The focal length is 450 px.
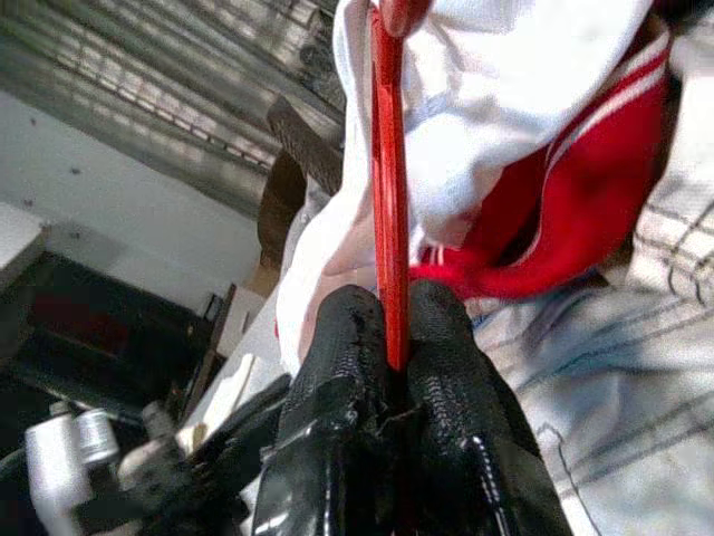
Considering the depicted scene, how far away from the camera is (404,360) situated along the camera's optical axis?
71 millimetres

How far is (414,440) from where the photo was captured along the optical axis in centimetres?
6.3

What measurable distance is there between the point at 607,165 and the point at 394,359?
3.68 inches

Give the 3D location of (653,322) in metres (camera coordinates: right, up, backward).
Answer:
(0.086, -0.017, -0.130)

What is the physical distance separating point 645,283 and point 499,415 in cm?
9.9

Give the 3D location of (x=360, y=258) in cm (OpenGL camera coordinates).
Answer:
(0.1, 0.2, -16.0)

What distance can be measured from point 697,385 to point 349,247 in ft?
0.35

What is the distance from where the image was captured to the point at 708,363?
11.7cm

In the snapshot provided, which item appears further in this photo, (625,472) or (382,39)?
(625,472)

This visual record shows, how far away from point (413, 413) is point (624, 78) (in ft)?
0.37

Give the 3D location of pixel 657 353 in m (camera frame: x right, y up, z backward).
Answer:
(0.085, -0.026, -0.127)

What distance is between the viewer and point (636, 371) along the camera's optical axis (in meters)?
0.13

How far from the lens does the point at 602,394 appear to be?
0.457ft

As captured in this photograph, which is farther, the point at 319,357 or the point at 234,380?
the point at 234,380

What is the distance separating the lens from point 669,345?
0.410 ft

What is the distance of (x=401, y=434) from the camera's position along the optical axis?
0.203 feet

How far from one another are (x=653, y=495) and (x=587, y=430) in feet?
0.08

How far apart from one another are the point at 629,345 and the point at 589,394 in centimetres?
2.1

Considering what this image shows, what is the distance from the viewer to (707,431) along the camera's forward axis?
11.5 cm

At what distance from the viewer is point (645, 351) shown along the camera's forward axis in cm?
13.0

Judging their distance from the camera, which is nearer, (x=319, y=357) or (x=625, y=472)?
(x=319, y=357)

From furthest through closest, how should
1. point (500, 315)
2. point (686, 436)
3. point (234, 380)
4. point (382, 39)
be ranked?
1. point (234, 380)
2. point (500, 315)
3. point (686, 436)
4. point (382, 39)

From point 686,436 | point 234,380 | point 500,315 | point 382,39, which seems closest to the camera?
point 382,39
